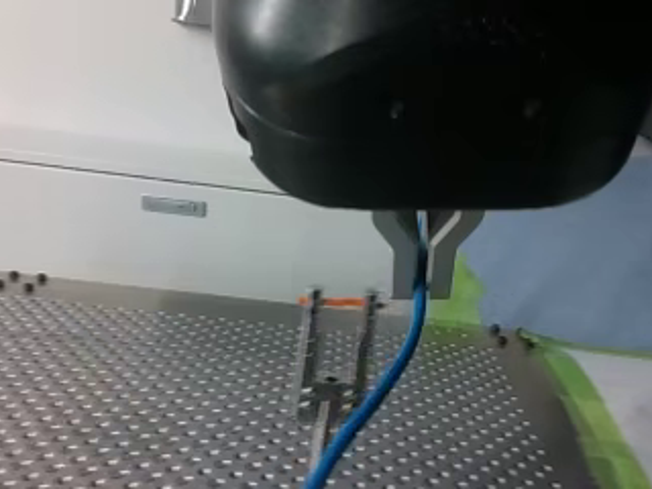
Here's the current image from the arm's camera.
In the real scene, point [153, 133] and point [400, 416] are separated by 105.2 centimeters, point to point.
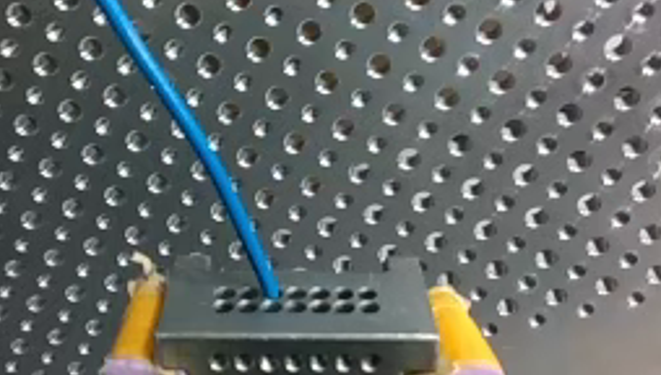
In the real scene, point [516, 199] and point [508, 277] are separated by 3.7 centimeters, point to point.
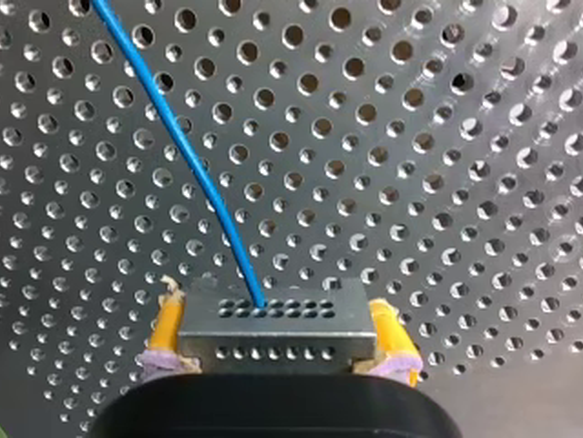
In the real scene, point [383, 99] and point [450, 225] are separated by 6.9 centimeters, point to point.
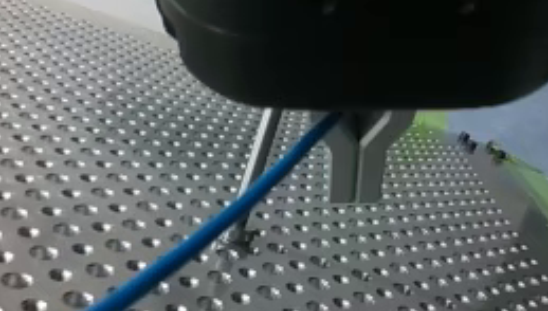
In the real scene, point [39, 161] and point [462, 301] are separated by 20.3 centimeters, point to point.
